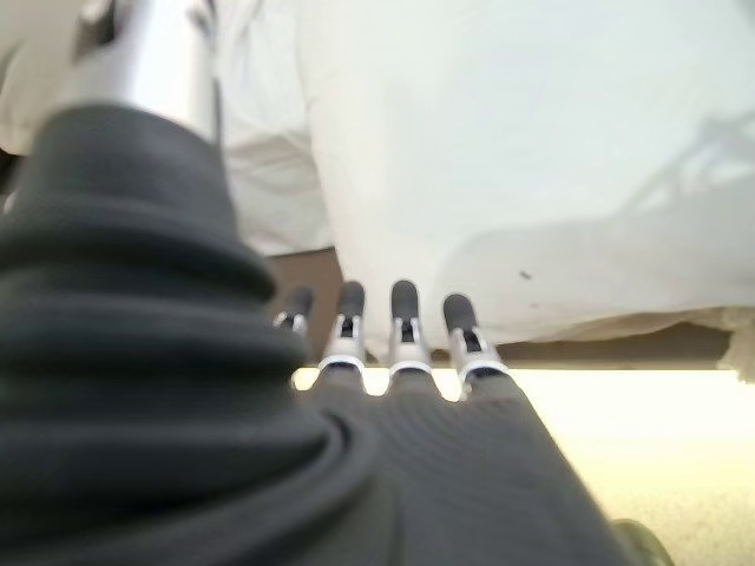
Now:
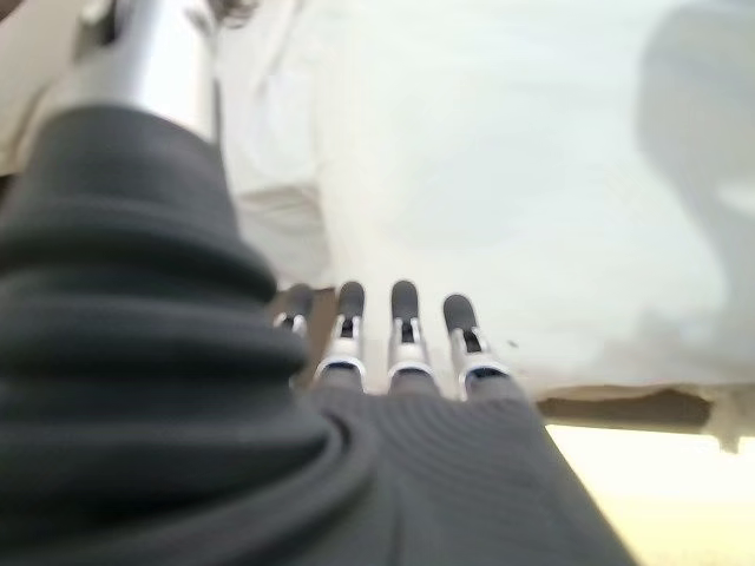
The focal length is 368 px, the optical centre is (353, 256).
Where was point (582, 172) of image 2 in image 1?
[599, 87]
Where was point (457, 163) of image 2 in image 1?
[460, 89]
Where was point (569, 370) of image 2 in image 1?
[584, 304]
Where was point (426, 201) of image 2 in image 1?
[427, 134]
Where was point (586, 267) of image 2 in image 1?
[605, 190]
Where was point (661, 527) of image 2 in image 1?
[669, 468]
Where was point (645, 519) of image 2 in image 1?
[653, 461]
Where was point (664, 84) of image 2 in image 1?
out of view
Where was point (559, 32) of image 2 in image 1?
out of view
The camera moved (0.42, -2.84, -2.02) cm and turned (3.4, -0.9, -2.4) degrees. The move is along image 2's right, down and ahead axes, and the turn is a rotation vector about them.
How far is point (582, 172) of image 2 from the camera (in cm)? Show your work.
Match in image 1: (599, 87)
Lens distortion: too large to triangulate
Depth by eye ≈ 27.6 cm
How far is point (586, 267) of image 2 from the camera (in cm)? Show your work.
Match in image 1: (605, 190)
Lens distortion: too large to triangulate
Depth by eye ≈ 26.5 cm
